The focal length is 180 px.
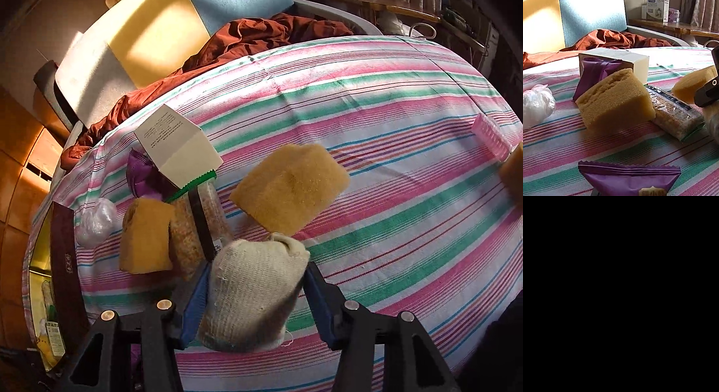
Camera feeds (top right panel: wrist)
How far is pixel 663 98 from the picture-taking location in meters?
0.197

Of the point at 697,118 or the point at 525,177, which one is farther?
the point at 697,118

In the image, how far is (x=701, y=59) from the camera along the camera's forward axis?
453 millimetres

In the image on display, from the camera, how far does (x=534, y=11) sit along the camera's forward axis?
75.3cm

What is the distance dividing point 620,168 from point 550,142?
10.7 centimetres

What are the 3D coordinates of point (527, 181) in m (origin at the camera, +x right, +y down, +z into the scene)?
(-0.079, 0.064, 0.120)

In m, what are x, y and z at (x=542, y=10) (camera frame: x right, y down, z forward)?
(-0.393, -0.477, 0.771)

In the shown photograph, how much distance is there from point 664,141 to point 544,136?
4.86 inches

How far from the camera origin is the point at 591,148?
15.6 centimetres

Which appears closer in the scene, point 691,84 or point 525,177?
point 525,177

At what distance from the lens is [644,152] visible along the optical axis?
15.2 cm

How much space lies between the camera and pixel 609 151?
15.3 centimetres

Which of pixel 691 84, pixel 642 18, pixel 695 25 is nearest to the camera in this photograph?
pixel 691 84

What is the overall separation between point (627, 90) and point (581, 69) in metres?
0.137

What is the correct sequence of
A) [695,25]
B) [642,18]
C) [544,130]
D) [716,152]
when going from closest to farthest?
[716,152] < [544,130] < [642,18] < [695,25]

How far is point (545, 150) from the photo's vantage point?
0.500ft

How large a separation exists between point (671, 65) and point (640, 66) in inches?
6.70

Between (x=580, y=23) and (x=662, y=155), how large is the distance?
90.7cm

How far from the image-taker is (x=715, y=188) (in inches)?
4.50

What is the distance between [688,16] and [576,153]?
1.753 metres

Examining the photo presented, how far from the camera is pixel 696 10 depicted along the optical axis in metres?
1.406

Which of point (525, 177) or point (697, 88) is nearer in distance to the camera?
point (525, 177)

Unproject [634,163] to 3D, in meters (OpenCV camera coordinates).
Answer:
(0.012, 0.054, 0.141)
